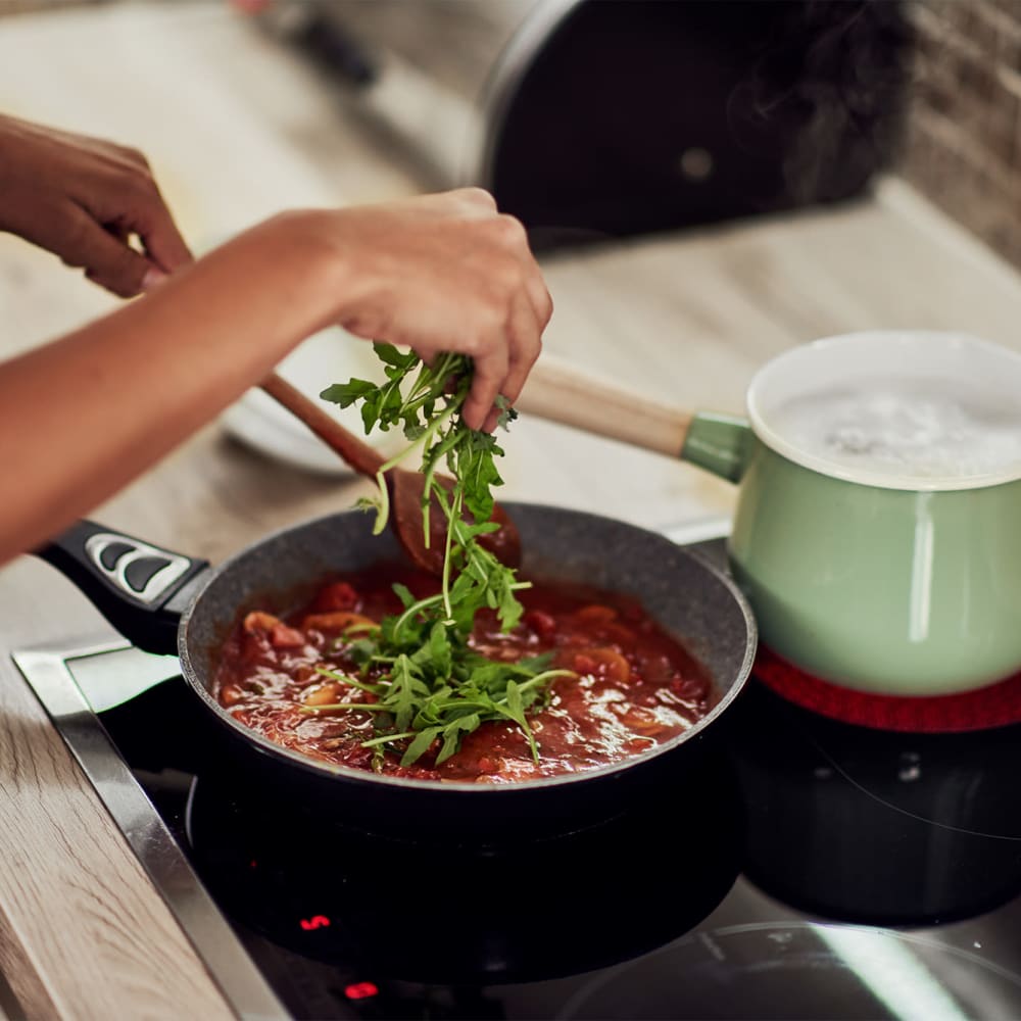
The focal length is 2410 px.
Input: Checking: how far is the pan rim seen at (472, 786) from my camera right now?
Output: about 1.04 meters
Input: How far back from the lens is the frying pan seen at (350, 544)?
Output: about 1.27 meters
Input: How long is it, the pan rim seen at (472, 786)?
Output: about 0.25 meters
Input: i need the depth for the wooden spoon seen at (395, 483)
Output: about 1.21 meters
